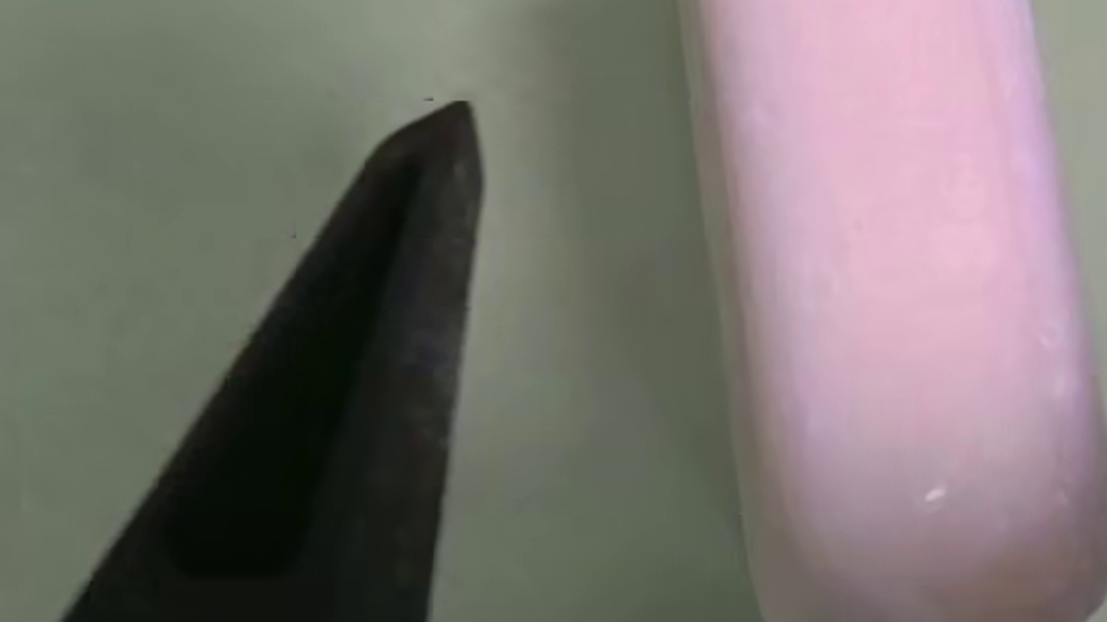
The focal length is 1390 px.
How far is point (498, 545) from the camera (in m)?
0.161
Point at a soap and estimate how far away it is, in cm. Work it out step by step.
Location: (912, 365)
Endpoints: (707, 202), (1054, 158)
Span in the image = √((1054 - 707)² + (202 - 158)²) = 350 px
Real span ≈ 2.9 cm
Depth = focal length × real span / span in the image = 1390 × 2.9 / 350 = 11.5 cm
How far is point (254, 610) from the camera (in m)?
0.080
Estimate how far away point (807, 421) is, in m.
0.107
